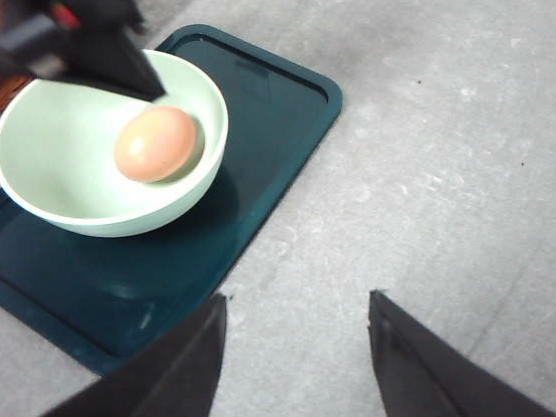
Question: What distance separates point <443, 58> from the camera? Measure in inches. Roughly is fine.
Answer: about 16 in

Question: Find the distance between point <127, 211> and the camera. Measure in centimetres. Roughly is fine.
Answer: about 31 cm

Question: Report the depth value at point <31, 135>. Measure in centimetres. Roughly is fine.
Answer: about 29 cm

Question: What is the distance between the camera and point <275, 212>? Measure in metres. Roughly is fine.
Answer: about 0.32 m

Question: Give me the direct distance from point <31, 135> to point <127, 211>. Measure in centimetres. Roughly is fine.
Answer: about 7 cm

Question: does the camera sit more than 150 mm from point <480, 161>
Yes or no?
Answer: yes

